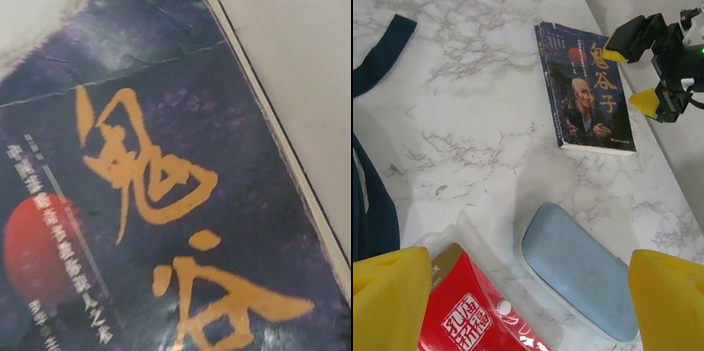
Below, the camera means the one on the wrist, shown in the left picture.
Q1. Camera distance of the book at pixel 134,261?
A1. About 12.5 centimetres from the camera.

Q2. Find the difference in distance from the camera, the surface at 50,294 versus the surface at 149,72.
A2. Roughly 2.4 centimetres.

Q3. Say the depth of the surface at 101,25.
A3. Roughly 11.7 centimetres from the viewpoint.

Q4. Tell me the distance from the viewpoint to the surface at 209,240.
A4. It's about 11.5 centimetres away.

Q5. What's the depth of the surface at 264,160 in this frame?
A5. About 10.6 centimetres.

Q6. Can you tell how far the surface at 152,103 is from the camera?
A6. Roughly 11.6 centimetres from the viewpoint.

